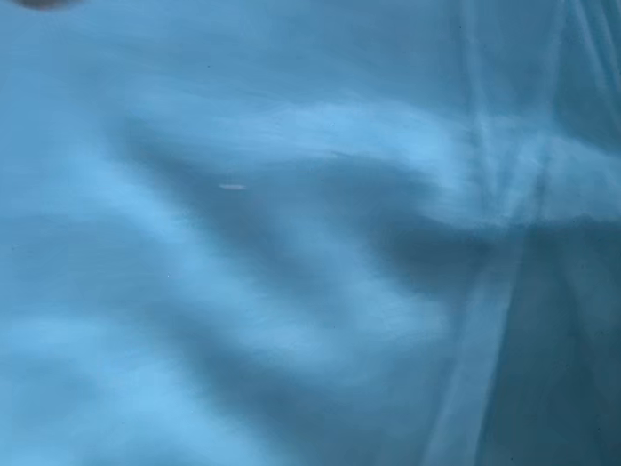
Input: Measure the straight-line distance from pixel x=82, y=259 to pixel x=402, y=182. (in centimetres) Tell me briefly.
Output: Straight-line distance, pixel x=82, y=259 to pixel x=402, y=182: 6.1 cm.
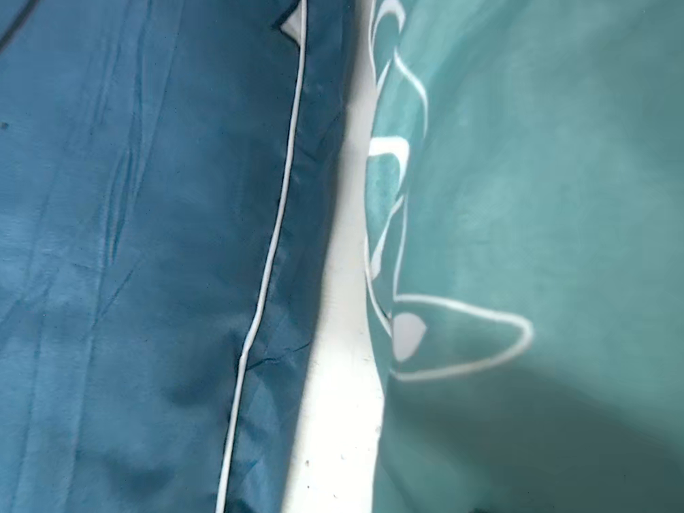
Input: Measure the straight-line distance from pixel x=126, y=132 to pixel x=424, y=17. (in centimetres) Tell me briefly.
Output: Straight-line distance, pixel x=126, y=132 to pixel x=424, y=17: 12.2 cm.
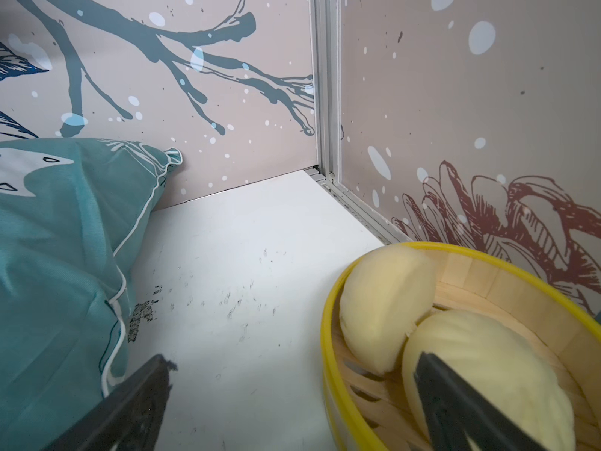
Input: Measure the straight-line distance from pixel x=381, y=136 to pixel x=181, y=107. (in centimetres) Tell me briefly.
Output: Straight-line distance, pixel x=381, y=136 to pixel x=181, y=107: 32.7 cm.
